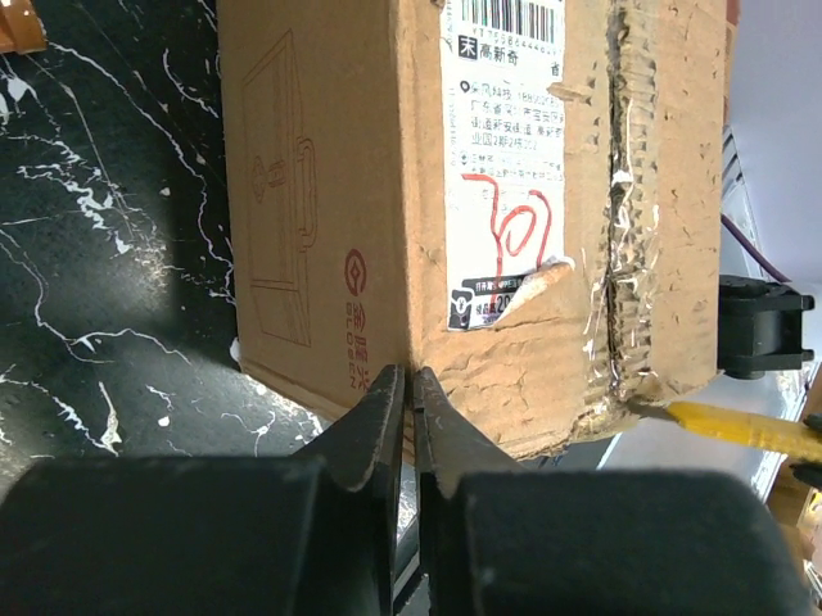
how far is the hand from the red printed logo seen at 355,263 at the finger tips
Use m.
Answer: About 0.041 meters from the red printed logo seen at 355,263.
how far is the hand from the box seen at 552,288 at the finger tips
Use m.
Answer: About 0.061 meters from the box seen at 552,288.
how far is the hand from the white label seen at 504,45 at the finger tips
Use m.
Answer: About 0.105 meters from the white label seen at 504,45.
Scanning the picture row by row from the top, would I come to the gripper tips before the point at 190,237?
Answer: No.
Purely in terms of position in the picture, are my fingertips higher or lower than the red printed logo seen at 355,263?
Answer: The fingertips are lower in the picture.
